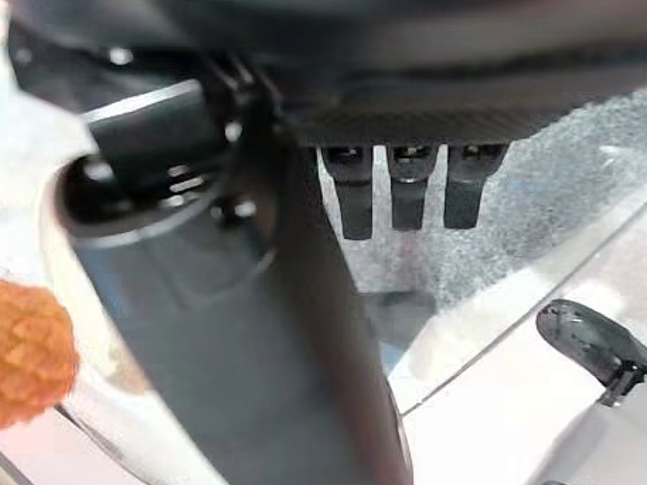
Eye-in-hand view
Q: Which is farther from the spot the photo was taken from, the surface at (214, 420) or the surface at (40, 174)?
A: surface at (40, 174)
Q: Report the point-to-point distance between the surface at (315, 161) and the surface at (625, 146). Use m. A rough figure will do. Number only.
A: 0.52
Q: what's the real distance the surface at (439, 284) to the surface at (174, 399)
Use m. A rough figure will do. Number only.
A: 0.57
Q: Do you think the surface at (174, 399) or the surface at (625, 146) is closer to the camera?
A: surface at (174, 399)
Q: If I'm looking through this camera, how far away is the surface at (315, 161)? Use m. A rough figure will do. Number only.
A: 0.07
